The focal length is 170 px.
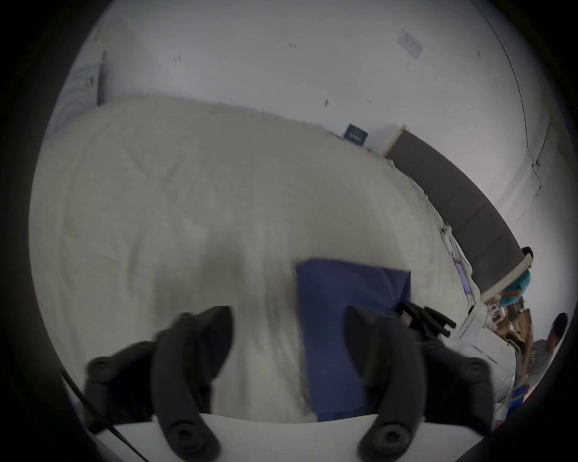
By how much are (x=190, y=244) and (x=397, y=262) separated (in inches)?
15.47

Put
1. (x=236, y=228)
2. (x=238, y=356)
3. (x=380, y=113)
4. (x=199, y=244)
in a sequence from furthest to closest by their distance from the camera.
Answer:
(x=380, y=113), (x=236, y=228), (x=199, y=244), (x=238, y=356)

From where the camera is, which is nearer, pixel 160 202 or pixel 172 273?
pixel 172 273

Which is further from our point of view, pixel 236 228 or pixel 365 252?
pixel 365 252

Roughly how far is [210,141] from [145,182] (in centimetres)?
19.9

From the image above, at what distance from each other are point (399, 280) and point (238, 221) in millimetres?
281

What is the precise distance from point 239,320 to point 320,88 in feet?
3.861

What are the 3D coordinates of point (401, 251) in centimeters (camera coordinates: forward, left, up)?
(36.1, -27.6, -4.9)

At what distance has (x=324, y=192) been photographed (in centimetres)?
37.7

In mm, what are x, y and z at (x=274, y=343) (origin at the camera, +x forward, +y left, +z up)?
(155, 16, -119)

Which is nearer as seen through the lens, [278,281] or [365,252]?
[278,281]

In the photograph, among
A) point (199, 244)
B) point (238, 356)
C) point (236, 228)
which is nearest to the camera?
point (238, 356)

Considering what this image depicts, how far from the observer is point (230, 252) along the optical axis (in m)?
0.203

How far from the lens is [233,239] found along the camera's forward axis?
0.709 feet

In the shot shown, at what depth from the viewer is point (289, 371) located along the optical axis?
140 millimetres

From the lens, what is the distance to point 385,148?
1.082m

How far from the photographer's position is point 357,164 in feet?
2.040

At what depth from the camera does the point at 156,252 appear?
16.0 centimetres

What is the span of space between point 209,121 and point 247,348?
598mm

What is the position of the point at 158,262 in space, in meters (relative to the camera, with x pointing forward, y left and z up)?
(0.156, 0.150, -0.035)

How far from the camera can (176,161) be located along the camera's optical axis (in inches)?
10.42

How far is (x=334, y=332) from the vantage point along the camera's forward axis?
18.0 cm

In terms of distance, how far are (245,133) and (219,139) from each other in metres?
0.107
